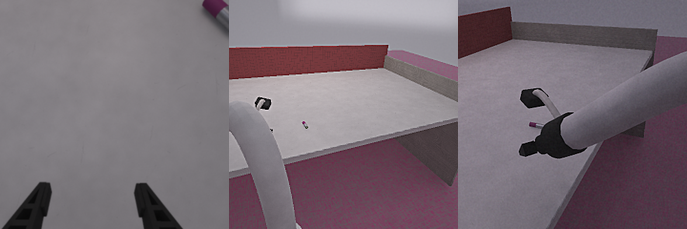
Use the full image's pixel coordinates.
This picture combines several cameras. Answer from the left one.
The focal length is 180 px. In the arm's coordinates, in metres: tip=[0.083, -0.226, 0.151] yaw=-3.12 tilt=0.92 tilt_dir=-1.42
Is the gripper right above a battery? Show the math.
Battery: at (224, 13)
Where the gripper would land if lowered straight down: (105, 186)
Error right in the image ≈ 0.127 m
Error up in the image ≈ 0.174 m
Image right, in the arm's axes = (cos(yaw), sin(yaw)) = (cos(-3.12), sin(-3.12)) = (-1.000, -0.022)
Image up, in the arm's axes = (-sin(yaw), cos(yaw)) = (0.022, -1.000)
Move = error right × image right + error up × image up = 0.127 × (-1.000, -0.022) + 0.174 × (0.022, -1.000) = (-0.123, -0.177) m
Target = tip + move = (0.083, -0.226) + (-0.123, -0.177) = (-0.040, -0.403) m
Distance to move = √((-0.123)² + (-0.177)²) = 0.216 m
Lined up (within 0.02 m)? 0.216 ≥ 0.02, so no
